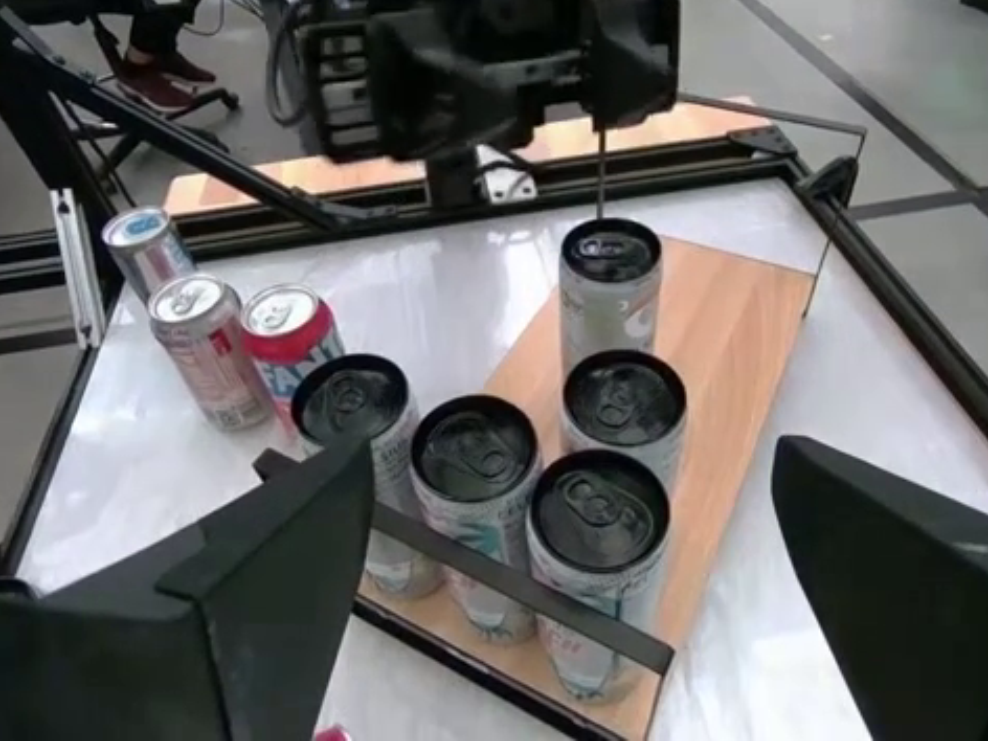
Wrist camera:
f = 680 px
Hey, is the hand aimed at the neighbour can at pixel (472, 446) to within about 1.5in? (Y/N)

N

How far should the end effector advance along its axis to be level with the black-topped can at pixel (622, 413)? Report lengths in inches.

6.9

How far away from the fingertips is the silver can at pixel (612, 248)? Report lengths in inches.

10.8

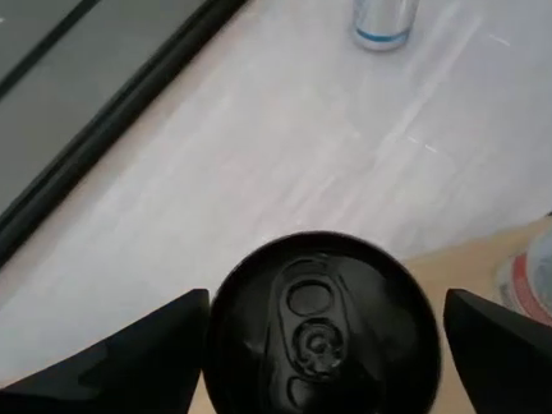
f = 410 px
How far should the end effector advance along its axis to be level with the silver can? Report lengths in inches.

10.9

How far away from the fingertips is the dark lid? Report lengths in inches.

0.8

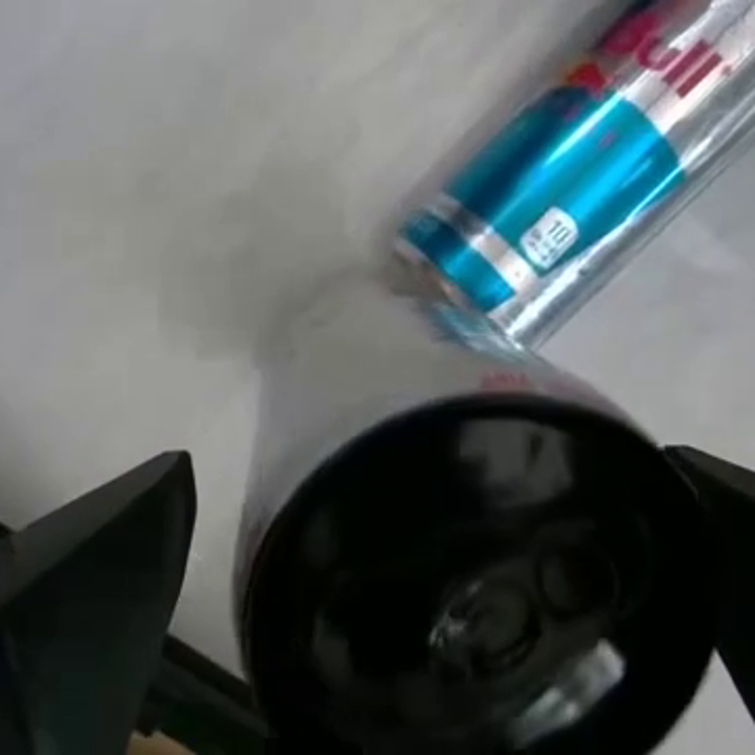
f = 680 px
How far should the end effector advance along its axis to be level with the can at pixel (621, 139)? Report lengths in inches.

3.3

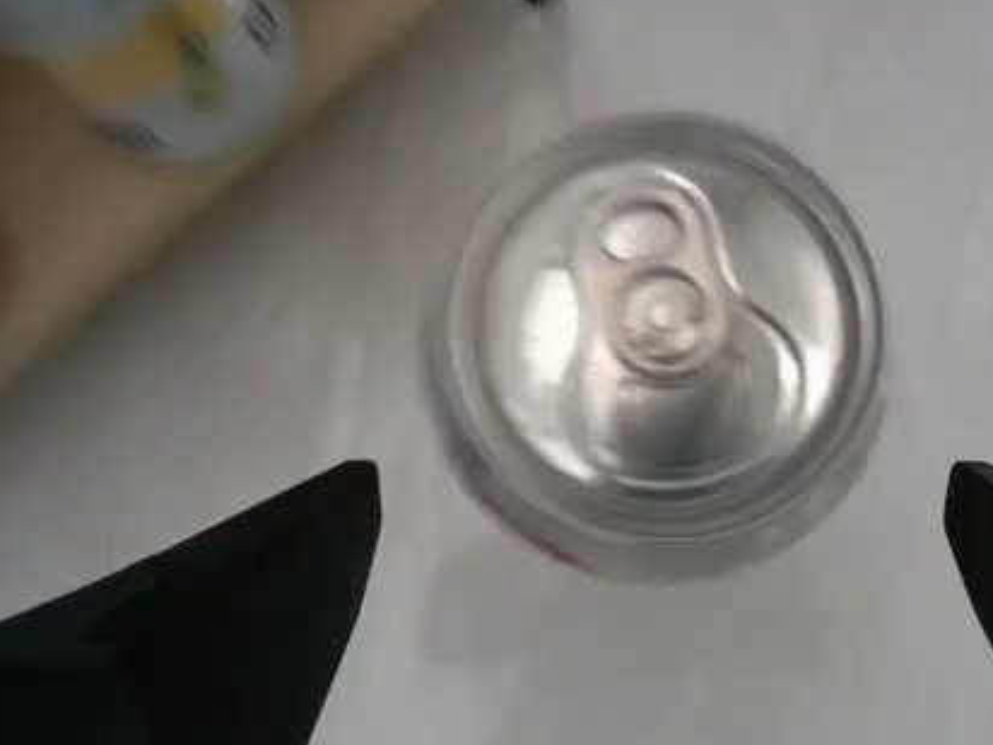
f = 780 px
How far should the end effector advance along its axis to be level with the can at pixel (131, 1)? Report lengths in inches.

2.0

